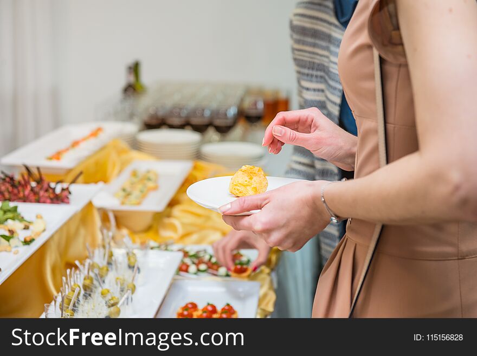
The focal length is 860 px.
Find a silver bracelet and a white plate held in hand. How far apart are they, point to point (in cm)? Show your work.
Silver bracelet: pixel (332, 214), depth ≈ 119.6 cm
White plate held in hand: pixel (221, 194), depth ≈ 136.7 cm
Difference in the image plane ≈ 16.0 cm
Depth difference = 136.7 - 119.6 = 17.1 cm
Distance = sqrt(difference in the image plane^2 + depth difference^2) = sqrt(16.0^2 + 17.1^2) = 23.4 cm
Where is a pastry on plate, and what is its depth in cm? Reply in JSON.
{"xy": [248, 181], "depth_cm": 140.9}
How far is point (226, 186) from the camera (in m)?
1.405
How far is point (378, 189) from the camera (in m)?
1.125
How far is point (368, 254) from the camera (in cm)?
122.7
